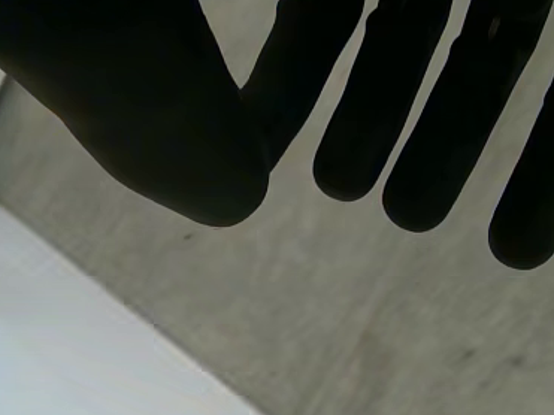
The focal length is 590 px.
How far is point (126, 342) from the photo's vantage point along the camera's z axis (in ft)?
1.817

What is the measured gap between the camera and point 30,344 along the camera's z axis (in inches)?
18.08

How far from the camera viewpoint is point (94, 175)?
0.711 metres

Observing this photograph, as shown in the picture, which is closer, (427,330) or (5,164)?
(427,330)

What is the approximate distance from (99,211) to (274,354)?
0.914ft

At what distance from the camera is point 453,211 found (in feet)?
1.629

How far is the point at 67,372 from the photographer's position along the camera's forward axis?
1.454 ft

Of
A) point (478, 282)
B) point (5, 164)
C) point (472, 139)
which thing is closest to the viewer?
point (472, 139)

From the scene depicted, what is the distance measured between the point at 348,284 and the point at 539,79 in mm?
241

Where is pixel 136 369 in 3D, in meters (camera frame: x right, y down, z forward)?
(-0.118, 0.138, 0.507)

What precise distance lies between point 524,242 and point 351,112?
0.155 feet

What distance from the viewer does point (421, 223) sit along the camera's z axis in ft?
0.426

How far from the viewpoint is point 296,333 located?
548mm

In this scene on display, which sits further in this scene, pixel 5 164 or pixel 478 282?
pixel 5 164

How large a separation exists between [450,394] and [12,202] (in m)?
0.582

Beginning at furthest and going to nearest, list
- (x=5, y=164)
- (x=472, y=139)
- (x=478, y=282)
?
1. (x=5, y=164)
2. (x=478, y=282)
3. (x=472, y=139)

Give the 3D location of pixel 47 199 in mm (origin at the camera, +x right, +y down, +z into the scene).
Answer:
(-274, -8, 742)

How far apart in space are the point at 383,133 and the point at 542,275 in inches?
14.89

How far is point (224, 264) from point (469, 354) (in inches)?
10.12

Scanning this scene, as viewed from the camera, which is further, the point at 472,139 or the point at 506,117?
the point at 506,117

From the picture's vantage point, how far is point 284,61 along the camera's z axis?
13.3 centimetres

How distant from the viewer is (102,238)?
68.8cm

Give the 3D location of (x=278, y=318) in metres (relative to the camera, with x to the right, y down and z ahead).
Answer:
(0.002, 0.107, 0.560)
